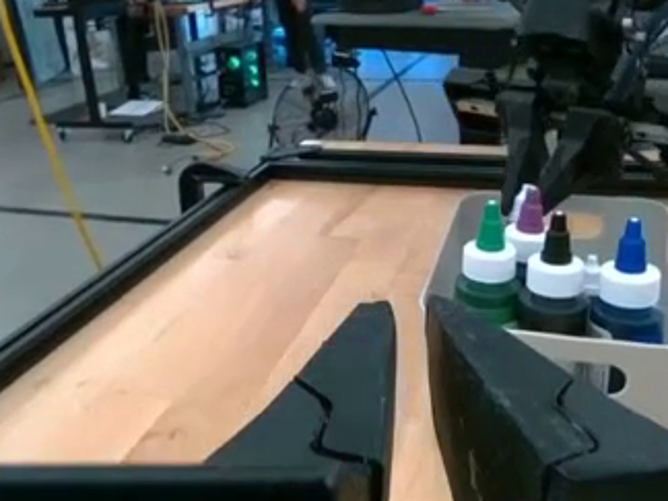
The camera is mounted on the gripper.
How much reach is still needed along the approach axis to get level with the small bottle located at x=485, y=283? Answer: about 21.5 cm
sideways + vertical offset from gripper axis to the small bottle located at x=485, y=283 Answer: 6.4 cm to the right and 10.4 cm down
